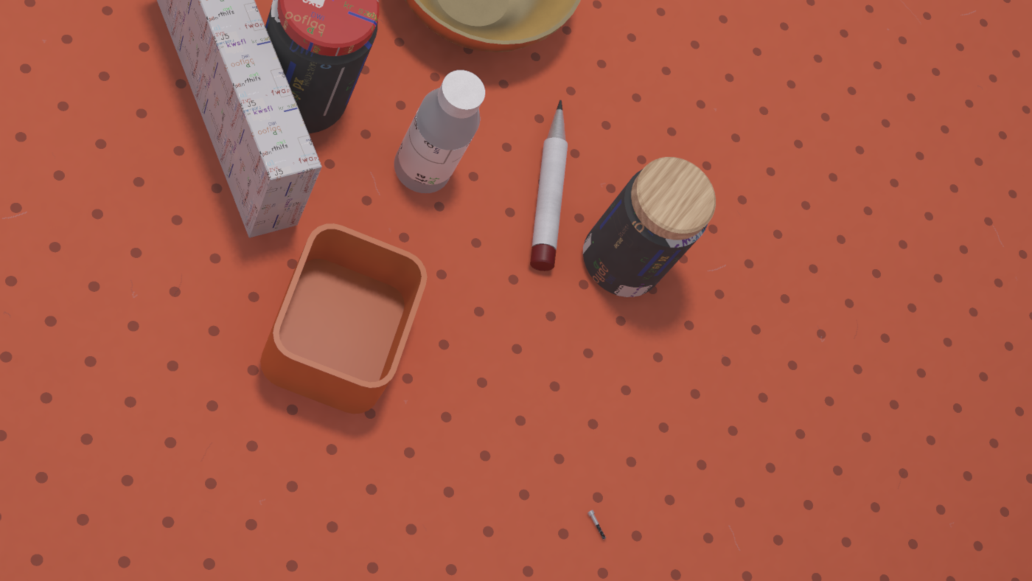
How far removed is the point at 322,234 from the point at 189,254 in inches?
3.83

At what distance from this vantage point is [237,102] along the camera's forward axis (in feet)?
3.87

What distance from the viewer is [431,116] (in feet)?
3.99

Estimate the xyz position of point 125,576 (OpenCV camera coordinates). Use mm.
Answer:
(-249, 182, 1129)

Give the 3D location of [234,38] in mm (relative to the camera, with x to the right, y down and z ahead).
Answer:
(-190, -170, 1191)

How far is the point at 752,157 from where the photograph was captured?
4.565 feet

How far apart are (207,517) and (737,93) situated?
54.9cm

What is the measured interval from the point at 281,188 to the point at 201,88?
0.12 metres

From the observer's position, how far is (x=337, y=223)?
4.157ft

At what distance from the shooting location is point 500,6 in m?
1.37

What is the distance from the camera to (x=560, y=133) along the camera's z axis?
4.365 ft

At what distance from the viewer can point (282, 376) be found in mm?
1189

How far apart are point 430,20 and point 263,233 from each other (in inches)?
7.93

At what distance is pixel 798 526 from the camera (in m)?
1.28

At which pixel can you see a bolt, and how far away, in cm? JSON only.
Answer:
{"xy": [596, 523], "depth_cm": 123.1}

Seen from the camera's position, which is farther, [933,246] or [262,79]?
[933,246]

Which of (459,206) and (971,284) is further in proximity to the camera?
(971,284)

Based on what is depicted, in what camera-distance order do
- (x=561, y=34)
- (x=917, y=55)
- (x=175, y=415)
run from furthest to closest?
(x=917, y=55) → (x=561, y=34) → (x=175, y=415)

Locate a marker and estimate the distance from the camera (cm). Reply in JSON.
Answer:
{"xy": [550, 195], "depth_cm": 130.5}
